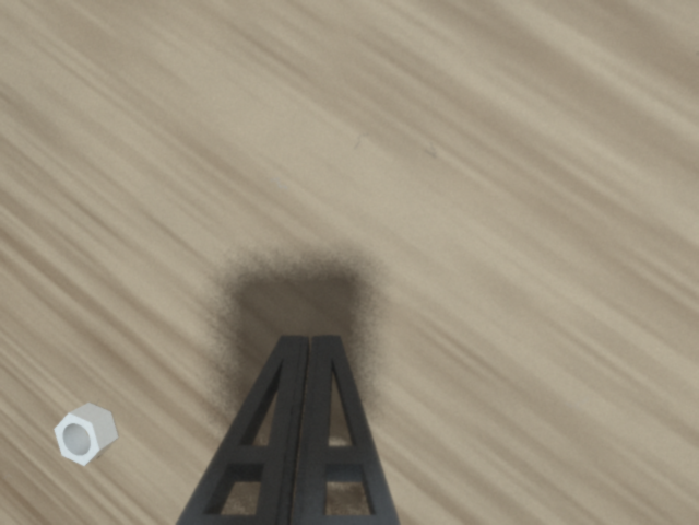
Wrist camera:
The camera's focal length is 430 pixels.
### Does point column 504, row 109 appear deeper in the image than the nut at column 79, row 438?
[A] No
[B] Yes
A

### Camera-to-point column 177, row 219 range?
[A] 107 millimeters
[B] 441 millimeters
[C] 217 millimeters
A

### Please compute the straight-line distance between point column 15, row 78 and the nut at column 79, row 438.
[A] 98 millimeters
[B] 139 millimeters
A

